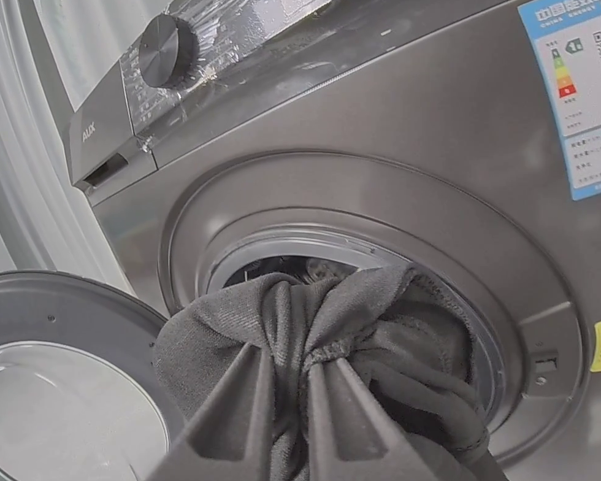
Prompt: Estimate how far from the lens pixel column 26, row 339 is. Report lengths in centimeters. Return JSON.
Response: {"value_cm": 31.7}

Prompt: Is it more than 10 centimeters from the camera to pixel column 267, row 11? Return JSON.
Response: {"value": true}

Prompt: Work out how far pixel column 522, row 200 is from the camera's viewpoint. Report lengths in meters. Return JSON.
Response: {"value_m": 0.165}

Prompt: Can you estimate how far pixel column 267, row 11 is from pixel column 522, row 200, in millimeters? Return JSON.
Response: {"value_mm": 193}

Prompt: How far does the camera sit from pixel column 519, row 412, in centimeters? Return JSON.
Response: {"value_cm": 24.9}

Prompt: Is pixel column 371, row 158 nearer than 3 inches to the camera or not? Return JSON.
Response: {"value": false}

